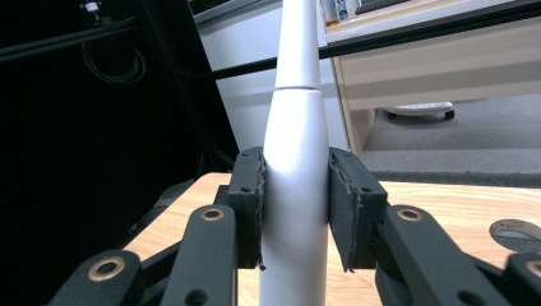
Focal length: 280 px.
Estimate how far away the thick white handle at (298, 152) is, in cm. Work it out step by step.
True size ≈ 2.3 cm
Endpoints: (263, 152), (328, 153)
Apparent size = √((328 - 263)² + (153 - 152)²) = 65 px
Depth = focal length × true size / apparent size = 280 × 2.3 / 65 = 9.9 cm
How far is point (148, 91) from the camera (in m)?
1.320
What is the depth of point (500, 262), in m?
0.278
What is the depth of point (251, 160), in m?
0.094
